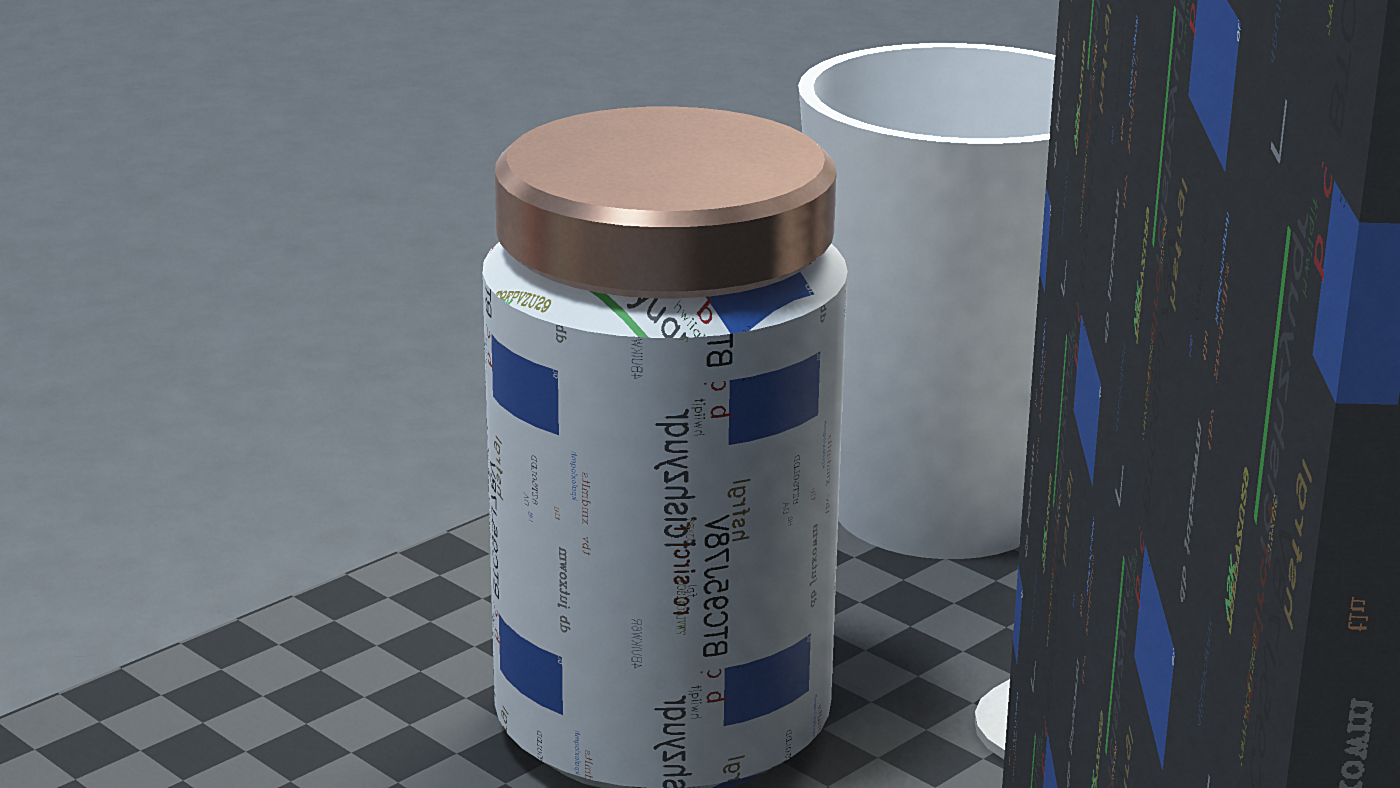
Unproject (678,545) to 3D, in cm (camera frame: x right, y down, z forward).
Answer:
(-0.4, 2.5, 41.2)

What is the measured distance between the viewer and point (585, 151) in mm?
418

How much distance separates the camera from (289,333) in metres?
3.027

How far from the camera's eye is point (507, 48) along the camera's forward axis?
13.569 feet

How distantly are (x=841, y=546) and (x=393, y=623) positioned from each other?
9.8 centimetres

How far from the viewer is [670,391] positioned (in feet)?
1.313

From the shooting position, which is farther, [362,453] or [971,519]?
[362,453]

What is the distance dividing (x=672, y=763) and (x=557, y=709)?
2.2cm

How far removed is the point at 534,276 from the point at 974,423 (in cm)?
13.1

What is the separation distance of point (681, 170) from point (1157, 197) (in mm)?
143

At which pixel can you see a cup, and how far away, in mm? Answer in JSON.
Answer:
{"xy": [936, 284], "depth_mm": 490}

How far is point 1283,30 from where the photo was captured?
212 mm

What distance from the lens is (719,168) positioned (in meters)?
0.411

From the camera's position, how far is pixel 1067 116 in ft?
1.196

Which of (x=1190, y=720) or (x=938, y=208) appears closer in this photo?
(x=1190, y=720)

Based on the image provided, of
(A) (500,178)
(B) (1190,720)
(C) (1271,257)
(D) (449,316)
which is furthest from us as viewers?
(D) (449,316)

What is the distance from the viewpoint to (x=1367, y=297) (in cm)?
18.5

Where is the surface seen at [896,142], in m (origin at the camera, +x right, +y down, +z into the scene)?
(0.038, -0.049, 0.478)
